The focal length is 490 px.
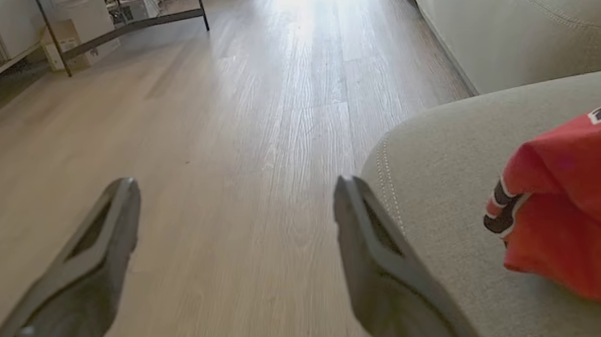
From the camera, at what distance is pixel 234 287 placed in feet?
2.75

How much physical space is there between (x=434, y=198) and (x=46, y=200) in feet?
3.69

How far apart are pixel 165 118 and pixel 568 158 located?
1.40 metres

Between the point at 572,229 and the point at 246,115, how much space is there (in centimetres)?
120.1

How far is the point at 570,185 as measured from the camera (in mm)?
226

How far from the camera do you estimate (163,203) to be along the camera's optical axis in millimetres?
1096

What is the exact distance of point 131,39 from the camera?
8.284 ft

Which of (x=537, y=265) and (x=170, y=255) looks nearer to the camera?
(x=537, y=265)

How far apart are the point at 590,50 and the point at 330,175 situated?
53.6 cm

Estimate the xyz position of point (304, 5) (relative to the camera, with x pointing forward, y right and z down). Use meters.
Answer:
(2.260, 0.017, -0.760)

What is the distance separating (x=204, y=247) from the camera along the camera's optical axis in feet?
3.08

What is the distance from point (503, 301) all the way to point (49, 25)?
2.24 m

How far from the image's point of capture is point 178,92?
5.503 feet

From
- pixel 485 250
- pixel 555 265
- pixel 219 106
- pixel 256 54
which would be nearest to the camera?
pixel 555 265

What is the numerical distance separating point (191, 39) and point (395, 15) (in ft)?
3.10

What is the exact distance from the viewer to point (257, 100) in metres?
1.46

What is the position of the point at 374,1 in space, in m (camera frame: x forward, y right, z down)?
(2.052, 0.305, -0.696)

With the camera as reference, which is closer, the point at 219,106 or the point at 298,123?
the point at 298,123

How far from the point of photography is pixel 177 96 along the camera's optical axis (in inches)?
64.87

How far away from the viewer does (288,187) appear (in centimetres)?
105.4

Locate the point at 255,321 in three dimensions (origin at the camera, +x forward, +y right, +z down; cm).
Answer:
(76.8, -7.0, 22.9)

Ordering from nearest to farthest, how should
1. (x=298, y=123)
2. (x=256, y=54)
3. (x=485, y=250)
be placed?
(x=485, y=250), (x=298, y=123), (x=256, y=54)

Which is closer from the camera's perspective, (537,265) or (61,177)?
(537,265)
